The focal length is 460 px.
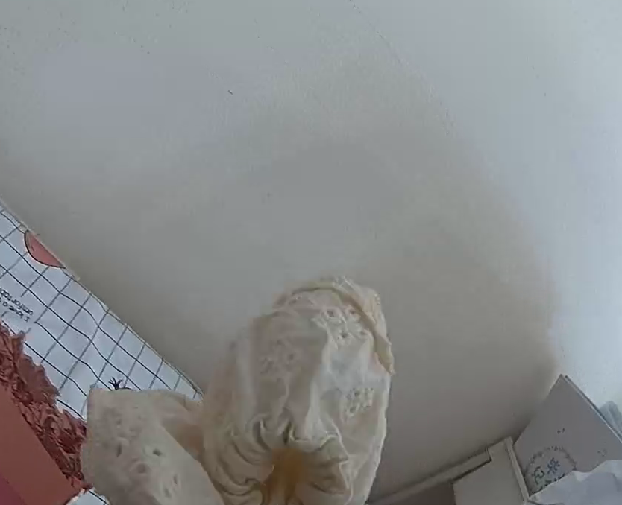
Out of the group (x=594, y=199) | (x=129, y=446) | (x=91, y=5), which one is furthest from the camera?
(x=594, y=199)

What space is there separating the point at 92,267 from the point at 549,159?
0.568m

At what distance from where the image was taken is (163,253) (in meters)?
0.525

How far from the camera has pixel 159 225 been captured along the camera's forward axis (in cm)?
51.0

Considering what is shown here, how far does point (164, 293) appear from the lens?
0.545 meters

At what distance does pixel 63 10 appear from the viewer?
40.2cm

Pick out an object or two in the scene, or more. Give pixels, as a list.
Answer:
- cream eyelet-lace cloth (271,459)

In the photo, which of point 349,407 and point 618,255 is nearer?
point 349,407

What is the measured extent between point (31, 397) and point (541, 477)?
635mm

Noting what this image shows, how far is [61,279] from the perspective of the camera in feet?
1.451

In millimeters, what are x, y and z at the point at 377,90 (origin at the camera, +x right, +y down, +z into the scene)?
(71, -171, 456)

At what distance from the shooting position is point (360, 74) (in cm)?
44.9

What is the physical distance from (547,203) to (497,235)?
7.8 cm

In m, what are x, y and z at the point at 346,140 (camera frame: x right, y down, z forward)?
(0.039, -0.120, 0.478)

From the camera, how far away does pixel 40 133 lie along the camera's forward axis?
0.456 m

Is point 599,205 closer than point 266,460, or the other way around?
point 266,460

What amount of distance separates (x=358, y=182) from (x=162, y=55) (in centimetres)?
24.9

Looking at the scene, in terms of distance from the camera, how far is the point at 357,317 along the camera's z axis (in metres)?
0.091
